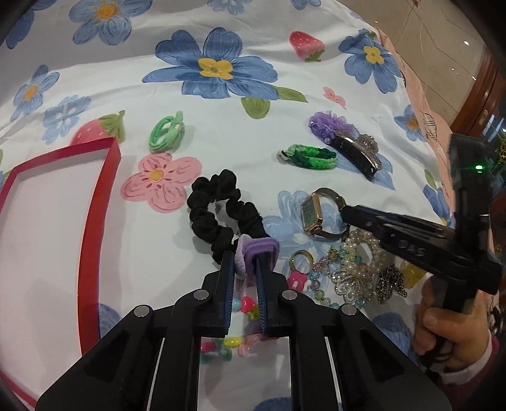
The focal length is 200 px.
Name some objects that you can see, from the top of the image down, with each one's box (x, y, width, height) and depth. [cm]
green hair tie: [149, 111, 35, 42]; 20.1 cm
black hair clip: [330, 132, 52, 49]; 24.7 cm
green hair tie: [279, 144, 58, 26]; 22.1 cm
black scrunchie: [187, 169, 81, 95]; 14.2 cm
wristwatch: [301, 187, 48, 53]; 17.5 cm
purple scrunchie: [235, 234, 45, 50]; 11.7 cm
colorful bead bracelet: [200, 296, 67, 68]; 10.7 cm

